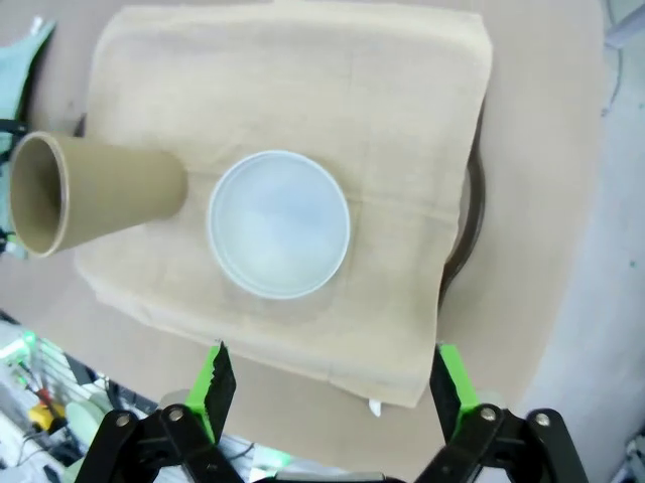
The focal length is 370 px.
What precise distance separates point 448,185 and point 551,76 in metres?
0.146

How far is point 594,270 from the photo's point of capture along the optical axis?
109.0 centimetres

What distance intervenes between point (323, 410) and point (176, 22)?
42.6 cm

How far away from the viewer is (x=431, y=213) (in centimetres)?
29.7

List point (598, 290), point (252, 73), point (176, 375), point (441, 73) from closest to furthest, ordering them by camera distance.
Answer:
point (441, 73) < point (252, 73) < point (176, 375) < point (598, 290)

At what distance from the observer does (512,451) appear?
0.100m

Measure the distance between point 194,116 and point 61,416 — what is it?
0.805 metres

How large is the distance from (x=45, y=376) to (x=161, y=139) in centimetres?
74.9

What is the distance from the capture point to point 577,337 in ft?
3.744

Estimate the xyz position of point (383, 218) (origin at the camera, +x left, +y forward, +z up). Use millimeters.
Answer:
(-50, 307, 26)

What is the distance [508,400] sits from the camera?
0.319m

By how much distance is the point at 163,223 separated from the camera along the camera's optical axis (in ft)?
1.165

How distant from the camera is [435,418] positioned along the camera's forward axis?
337 mm

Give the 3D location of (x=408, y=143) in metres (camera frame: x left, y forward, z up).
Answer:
(-0.071, 0.292, 0.088)

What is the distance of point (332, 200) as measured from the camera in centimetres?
30.4

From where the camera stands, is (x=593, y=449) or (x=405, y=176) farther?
(x=593, y=449)

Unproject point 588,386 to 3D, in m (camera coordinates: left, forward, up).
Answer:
(-1.094, 1.158, -0.572)

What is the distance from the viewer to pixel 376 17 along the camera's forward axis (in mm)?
275

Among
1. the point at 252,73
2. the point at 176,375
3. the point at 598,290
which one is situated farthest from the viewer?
the point at 598,290

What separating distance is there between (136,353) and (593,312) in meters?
1.449

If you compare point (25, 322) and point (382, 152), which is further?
point (25, 322)

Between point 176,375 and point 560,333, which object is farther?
point 560,333

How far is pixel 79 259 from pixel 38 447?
81.9 centimetres
